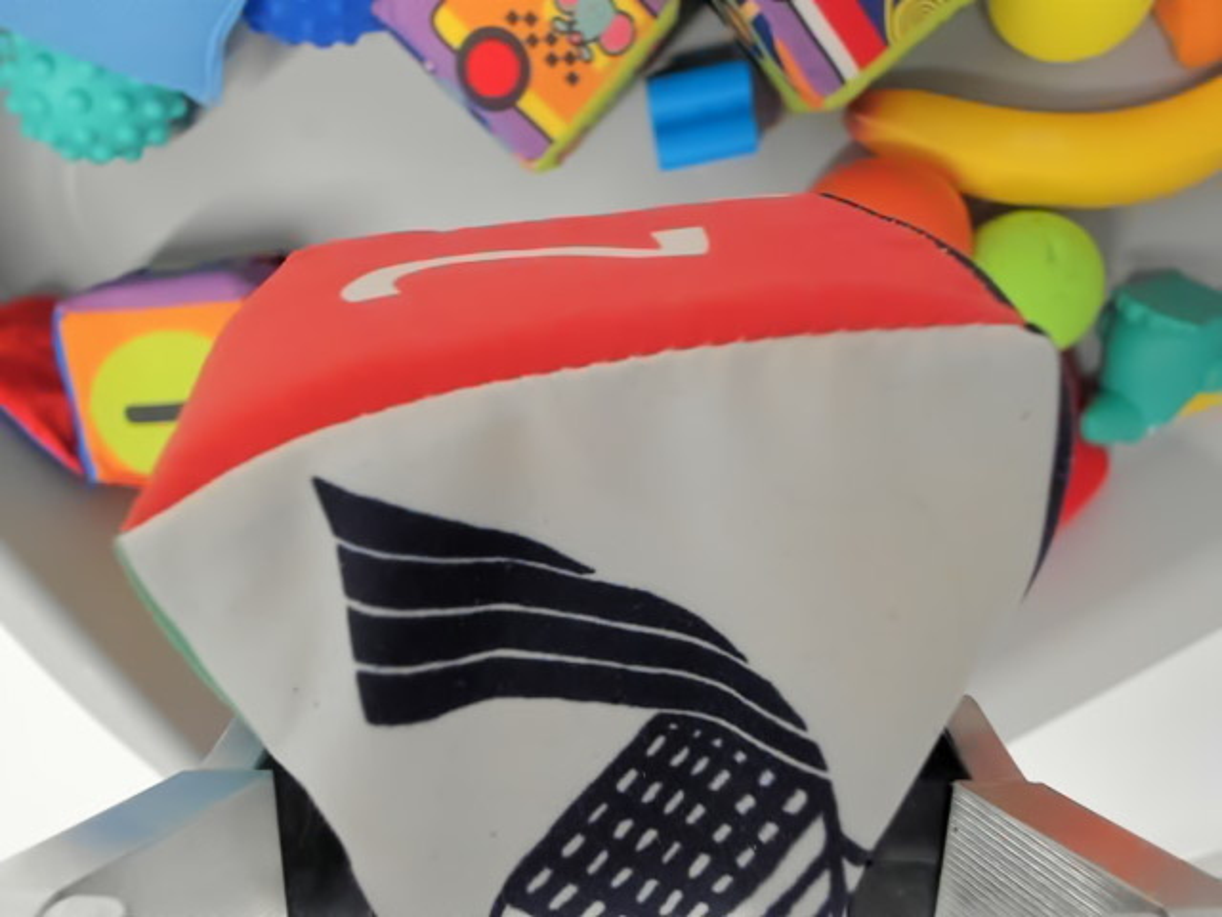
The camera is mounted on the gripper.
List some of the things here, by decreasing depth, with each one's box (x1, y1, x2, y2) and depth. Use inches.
teal rubber toy: [1081, 271, 1222, 443]; 15.2 in
light blue plastic toy: [647, 59, 760, 170]; 15.1 in
yellow toy banana: [848, 76, 1222, 208]; 15.0 in
lime green ball: [974, 210, 1107, 350]; 14.7 in
colorful fabric cube: [55, 264, 269, 485]; 14.7 in
orange ball: [811, 157, 974, 256]; 14.4 in
teal rubber toy: [0, 34, 191, 164]; 14.4 in
colorful fabric cube: [374, 0, 680, 170]; 13.1 in

